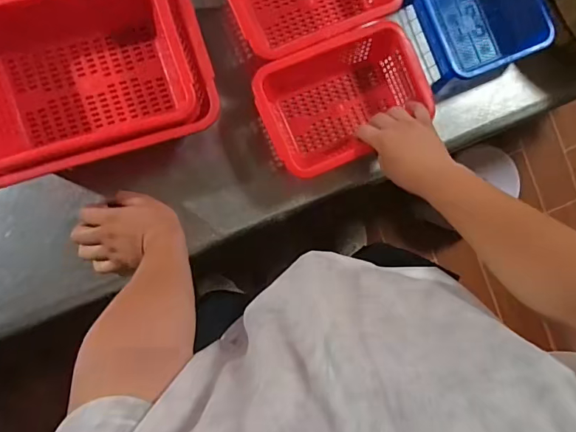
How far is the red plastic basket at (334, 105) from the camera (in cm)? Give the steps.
Edge pixels: (264, 131), (422, 68)
True span ≈ 24.4 cm
Span in the image = √((422 - 264)² + (131 - 68)²) = 170 px
Focal length ≈ 430 px
Depth = focal length × true span / span in the image = 430 × 24.4 / 170 = 61.7 cm
